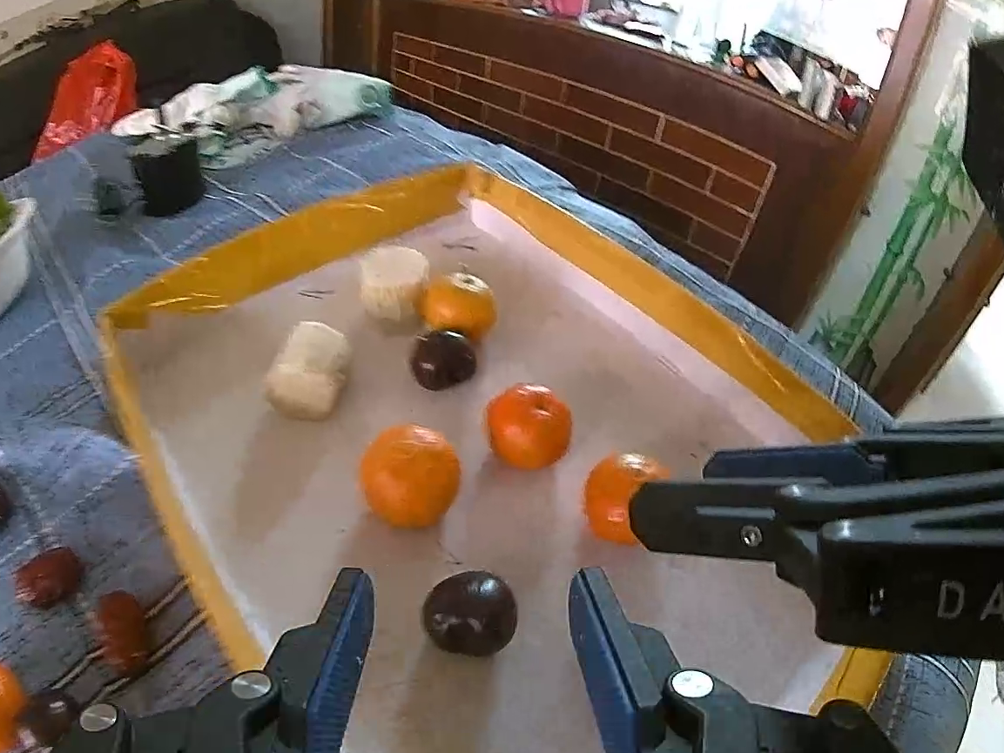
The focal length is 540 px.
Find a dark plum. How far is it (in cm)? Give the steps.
Pixel: (468, 611)
Edges: (421, 614), (517, 614)
Size in pixels = 517 - 421 = 96 px
Physical size ~ 3.0 cm
Distance from the camera = focal length * physical size / size in pixels = 540 * 3.0 / 96 = 16.9 cm
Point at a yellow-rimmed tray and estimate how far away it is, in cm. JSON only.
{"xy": [188, 283], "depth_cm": 22.8}
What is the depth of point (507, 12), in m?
0.79
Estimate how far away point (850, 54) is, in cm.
54.2
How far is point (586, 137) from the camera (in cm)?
85.6
